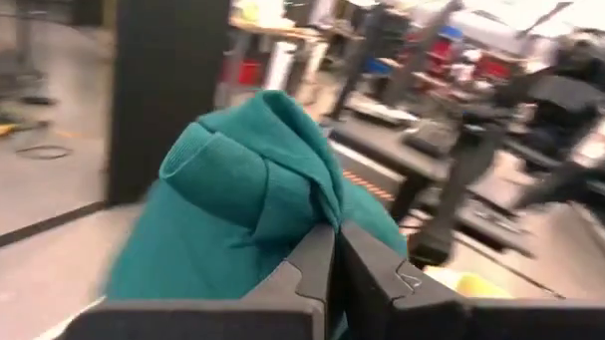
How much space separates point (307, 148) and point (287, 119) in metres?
0.01

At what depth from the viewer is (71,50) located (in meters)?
3.62

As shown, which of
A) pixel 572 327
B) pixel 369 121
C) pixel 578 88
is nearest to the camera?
pixel 572 327

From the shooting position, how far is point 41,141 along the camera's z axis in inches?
84.38

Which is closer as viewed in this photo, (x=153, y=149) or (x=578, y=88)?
(x=578, y=88)

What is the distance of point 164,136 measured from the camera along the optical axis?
1.73m

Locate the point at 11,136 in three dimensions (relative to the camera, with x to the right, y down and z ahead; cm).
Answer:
(-188.0, -21.8, 208.7)

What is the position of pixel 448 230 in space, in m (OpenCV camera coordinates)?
(0.297, 0.124, 0.651)

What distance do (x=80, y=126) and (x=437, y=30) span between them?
2541mm

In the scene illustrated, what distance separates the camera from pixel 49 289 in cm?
131.4

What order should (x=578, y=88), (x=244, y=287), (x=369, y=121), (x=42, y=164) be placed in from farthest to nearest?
(x=42, y=164) > (x=369, y=121) > (x=578, y=88) > (x=244, y=287)

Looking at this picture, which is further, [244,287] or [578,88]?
[578,88]

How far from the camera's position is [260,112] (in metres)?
0.11

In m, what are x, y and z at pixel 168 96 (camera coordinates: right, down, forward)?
(-0.674, -0.371, 1.637)

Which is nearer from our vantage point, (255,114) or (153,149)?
(255,114)

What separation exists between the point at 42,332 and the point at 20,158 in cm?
125.7

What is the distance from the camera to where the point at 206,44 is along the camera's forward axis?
1624 mm

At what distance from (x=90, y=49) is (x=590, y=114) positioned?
15.428ft

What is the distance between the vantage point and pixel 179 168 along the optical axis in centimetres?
10.9

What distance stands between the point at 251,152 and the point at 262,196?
1.6cm

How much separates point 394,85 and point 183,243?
1.25 metres

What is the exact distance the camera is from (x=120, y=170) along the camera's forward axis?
5.557ft

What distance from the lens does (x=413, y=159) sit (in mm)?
1075
